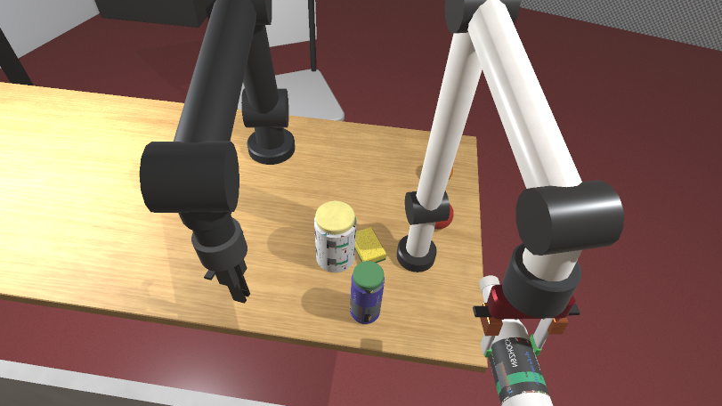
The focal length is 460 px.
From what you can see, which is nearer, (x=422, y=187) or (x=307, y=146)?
(x=422, y=187)

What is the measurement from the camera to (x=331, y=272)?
1025mm

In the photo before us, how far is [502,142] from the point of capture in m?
2.660

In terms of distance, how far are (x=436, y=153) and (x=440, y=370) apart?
1.218 metres

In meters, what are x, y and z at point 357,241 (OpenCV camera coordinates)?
(-0.009, 0.090, 1.062)

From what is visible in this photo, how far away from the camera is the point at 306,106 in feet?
6.759

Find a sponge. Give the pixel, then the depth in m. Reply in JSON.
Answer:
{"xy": [369, 246], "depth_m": 1.055}

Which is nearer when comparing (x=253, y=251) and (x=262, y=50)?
(x=262, y=50)

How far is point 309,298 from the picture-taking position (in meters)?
0.986

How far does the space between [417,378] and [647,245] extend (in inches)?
52.11

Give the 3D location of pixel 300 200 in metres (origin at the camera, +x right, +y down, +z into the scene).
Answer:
(-0.156, -0.006, 1.172)

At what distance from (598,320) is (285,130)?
1.522 metres

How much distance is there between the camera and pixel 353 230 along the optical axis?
0.949 meters

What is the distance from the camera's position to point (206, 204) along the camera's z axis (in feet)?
1.999

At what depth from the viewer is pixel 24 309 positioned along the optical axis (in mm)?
1845

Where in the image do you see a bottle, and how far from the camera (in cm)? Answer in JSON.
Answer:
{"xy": [518, 374], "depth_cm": 57.3}

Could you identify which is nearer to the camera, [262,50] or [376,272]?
[376,272]

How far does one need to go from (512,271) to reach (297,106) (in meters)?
1.689

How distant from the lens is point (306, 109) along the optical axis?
204.7cm

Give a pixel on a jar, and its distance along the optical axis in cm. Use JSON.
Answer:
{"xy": [335, 236], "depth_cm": 93.0}
